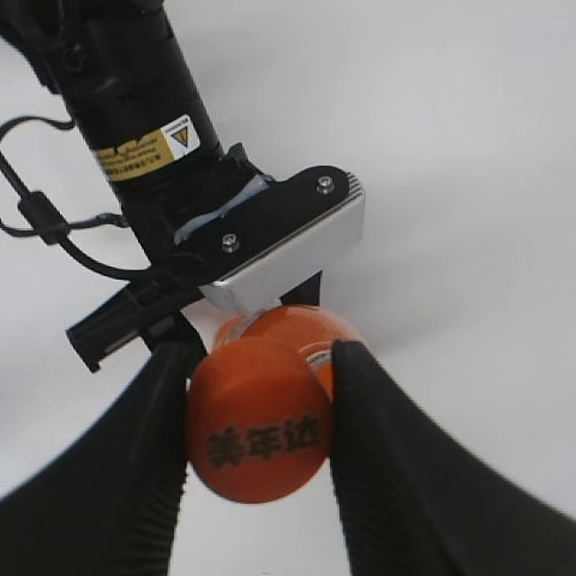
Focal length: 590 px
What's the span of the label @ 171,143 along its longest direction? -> 4.4 cm
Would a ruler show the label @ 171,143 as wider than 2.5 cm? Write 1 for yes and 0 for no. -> 0
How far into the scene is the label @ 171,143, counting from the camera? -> 25.5 cm
